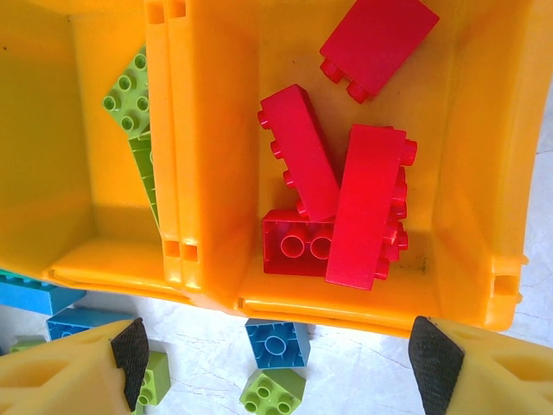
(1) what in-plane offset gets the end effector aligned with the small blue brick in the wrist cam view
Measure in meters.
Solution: 0.000 metres left, 0.095 metres down
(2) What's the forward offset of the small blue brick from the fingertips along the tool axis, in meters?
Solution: 0.083 metres
